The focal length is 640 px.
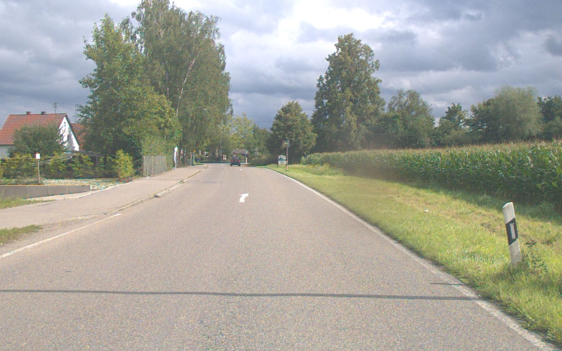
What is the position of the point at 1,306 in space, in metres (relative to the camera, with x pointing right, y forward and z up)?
(-2.84, 6.63, -1.26)

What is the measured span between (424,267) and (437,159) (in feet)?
79.6

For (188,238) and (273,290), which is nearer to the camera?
(273,290)

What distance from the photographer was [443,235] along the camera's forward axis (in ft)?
40.8

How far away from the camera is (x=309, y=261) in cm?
964

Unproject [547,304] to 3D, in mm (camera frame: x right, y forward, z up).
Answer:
(2618, 6303, -1212)

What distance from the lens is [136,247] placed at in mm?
11147

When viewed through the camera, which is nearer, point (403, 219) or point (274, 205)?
point (403, 219)

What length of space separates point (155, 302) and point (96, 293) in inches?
35.9

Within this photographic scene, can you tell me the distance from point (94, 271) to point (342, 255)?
377cm

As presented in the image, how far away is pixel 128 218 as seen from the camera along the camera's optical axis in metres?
16.4

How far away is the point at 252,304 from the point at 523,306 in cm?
280

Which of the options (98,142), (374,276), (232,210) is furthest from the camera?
(98,142)

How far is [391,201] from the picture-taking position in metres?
22.3

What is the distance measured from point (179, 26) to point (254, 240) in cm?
6147

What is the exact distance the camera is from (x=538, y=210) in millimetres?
17784

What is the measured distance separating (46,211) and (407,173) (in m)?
25.5

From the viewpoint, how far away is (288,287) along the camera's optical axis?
25.3 feet

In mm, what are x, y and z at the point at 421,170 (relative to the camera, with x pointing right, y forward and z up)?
(7776, 35522, 254)

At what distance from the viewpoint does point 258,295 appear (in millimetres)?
7279

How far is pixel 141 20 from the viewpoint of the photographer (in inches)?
2782

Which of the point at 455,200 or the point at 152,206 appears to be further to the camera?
the point at 455,200

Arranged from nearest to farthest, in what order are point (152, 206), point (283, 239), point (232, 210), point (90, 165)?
point (283, 239) < point (232, 210) < point (152, 206) < point (90, 165)
